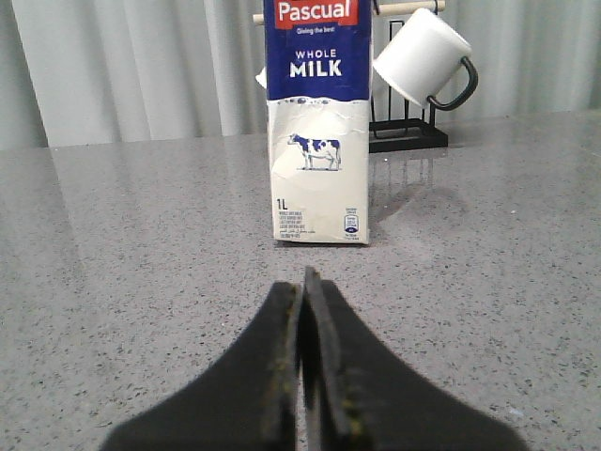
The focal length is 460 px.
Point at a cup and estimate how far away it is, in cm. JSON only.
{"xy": [426, 52], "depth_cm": 53.4}
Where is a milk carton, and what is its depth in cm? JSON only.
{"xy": [317, 39], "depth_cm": 30.8}
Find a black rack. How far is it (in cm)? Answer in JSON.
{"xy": [406, 133], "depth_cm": 64.7}
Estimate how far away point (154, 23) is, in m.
0.698
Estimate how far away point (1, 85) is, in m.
0.733
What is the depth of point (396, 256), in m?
0.339
